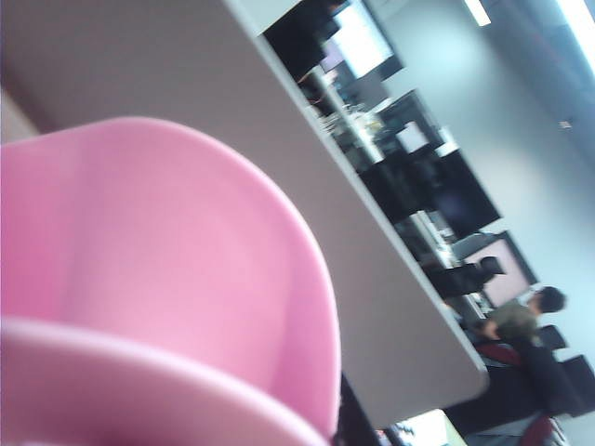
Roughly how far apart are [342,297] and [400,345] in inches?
4.40

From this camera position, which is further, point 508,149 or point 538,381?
point 508,149

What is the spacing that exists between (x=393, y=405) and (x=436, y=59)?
412.5cm

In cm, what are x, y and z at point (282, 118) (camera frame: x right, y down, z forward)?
(-2.5, -12.3, 50.3)

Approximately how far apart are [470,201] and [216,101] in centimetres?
301.0

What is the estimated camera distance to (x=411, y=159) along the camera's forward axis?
10.492ft

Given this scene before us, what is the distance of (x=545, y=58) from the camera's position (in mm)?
4097

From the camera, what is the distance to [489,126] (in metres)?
4.125

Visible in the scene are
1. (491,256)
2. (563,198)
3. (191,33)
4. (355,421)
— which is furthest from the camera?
(563,198)

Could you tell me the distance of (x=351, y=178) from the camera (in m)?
0.545

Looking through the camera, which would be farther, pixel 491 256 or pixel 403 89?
pixel 403 89

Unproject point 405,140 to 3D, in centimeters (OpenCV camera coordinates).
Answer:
(94.2, -74.0, 387.0)

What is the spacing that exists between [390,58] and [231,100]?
3728 mm

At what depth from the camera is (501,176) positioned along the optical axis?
161.26 inches

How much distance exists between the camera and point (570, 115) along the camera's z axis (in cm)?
406.6

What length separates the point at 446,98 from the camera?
13.570 ft

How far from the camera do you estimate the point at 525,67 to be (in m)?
4.124

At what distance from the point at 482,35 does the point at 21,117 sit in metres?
4.508

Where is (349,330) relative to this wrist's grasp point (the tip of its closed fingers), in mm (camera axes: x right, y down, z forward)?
(75, 117, 505)

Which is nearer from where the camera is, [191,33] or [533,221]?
[191,33]

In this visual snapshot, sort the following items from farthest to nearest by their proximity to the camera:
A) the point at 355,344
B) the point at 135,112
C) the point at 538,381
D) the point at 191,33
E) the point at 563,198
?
the point at 563,198 > the point at 538,381 > the point at 355,344 > the point at 135,112 > the point at 191,33

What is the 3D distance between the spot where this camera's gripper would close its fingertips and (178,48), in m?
0.473

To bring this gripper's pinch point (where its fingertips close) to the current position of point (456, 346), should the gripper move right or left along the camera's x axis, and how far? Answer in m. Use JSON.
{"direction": "right", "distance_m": 0.223}

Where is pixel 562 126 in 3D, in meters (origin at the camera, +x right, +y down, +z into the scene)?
(2.488, -0.908, 4.064)

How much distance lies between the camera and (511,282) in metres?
3.154

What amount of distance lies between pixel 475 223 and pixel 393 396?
2.826 m

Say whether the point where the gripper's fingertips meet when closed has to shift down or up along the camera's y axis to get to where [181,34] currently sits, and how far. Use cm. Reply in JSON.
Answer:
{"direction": "up", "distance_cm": 24.8}
